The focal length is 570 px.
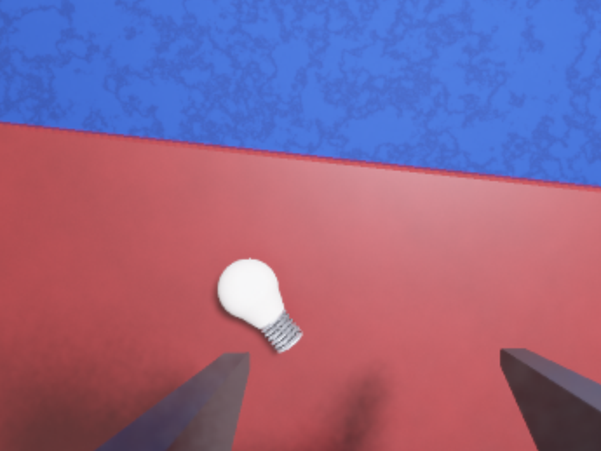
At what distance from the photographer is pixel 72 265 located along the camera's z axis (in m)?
0.316

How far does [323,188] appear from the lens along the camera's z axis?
29.9 centimetres

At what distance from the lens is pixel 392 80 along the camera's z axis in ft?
2.936

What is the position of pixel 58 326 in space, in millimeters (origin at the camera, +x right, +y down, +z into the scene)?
(-132, 56, 323)

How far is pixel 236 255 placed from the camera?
308 mm

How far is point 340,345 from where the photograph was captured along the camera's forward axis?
0.312 m

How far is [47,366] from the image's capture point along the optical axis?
0.327 m

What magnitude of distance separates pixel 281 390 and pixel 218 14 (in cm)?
72.5

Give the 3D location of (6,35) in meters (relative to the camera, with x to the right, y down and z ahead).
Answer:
(-0.454, -0.294, 0.933)

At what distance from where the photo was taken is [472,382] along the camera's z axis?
0.310m

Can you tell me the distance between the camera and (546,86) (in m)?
0.876
